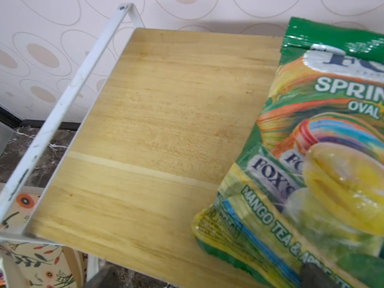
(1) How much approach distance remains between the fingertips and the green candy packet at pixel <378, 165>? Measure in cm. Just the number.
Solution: 1.9
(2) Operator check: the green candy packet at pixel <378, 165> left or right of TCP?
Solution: right
